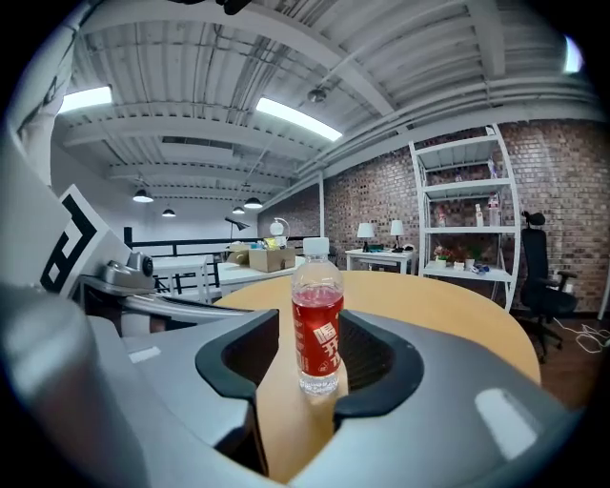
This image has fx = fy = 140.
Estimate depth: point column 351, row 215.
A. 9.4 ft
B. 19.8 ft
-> A.
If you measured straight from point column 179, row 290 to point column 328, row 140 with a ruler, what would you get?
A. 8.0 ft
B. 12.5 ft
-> B.
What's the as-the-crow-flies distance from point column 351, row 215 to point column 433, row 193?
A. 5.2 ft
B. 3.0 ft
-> A.
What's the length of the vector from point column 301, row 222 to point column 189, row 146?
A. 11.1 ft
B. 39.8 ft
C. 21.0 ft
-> A.
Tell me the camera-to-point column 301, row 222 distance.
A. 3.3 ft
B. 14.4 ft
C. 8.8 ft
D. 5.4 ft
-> B.
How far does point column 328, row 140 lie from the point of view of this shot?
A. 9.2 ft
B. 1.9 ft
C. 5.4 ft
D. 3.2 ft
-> A.
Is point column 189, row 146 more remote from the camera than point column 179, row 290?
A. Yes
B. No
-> A.
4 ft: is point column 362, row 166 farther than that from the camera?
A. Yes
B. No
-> A.
